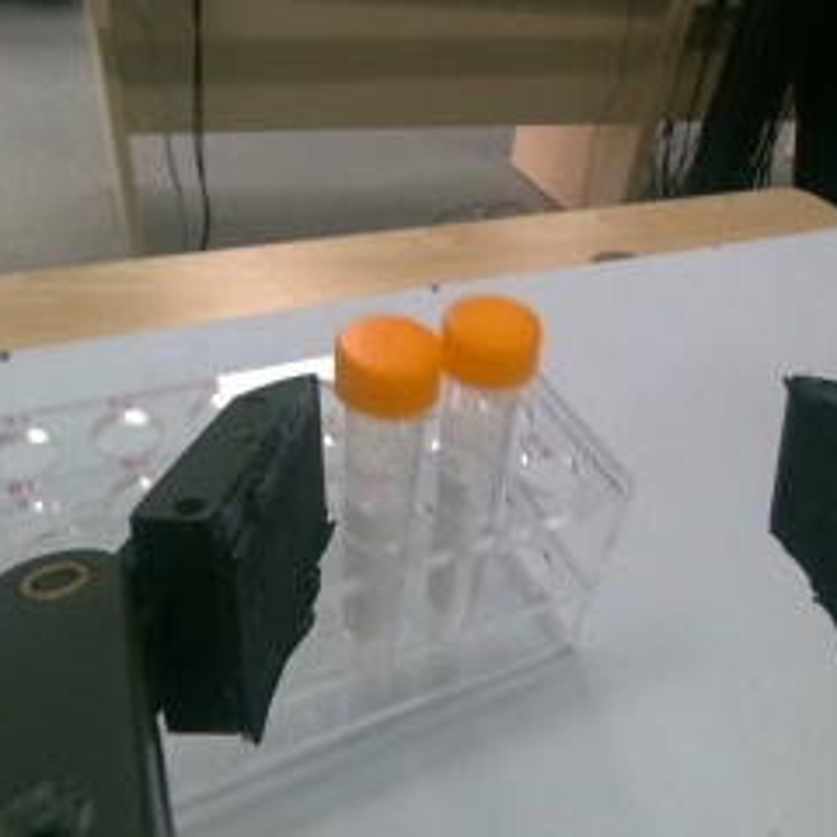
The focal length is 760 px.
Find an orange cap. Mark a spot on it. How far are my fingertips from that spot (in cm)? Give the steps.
Where the fingertips would meet: at (540, 432), depth ≈ 11.2 cm
Orange cap: at (385, 343), depth ≈ 14.6 cm
Forward = object depth - fingertip depth = 14.6 - 11.2 = 3.4 cm
Right of the fingertips ≈ -2.7 cm
Down from the fingertips ≈ -1.6 cm
Straight-line distance = sqrt(forward^2 + right^2 + down^2) = sqrt(3.4^2 + (-2.7)^2 + (-1.6)^2) = 4.6 cm
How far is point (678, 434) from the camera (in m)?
0.334
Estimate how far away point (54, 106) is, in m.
2.262
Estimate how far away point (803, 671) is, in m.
0.246
